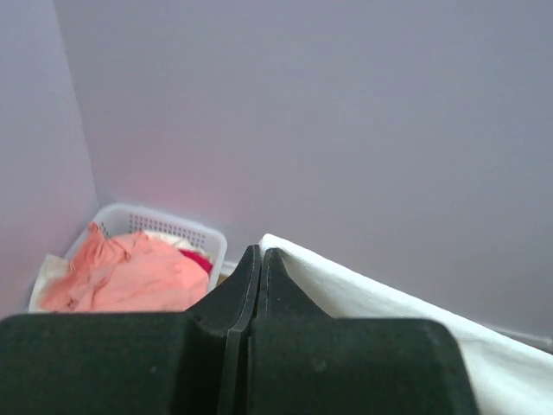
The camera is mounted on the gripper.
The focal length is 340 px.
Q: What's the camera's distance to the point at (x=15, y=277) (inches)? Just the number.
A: 18.9
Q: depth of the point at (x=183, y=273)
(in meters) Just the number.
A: 0.629
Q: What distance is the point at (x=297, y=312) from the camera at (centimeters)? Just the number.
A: 7.8
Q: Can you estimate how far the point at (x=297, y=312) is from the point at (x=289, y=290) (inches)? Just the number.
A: 0.7
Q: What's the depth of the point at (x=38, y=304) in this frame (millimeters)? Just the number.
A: 520
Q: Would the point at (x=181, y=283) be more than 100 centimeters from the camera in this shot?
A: No.
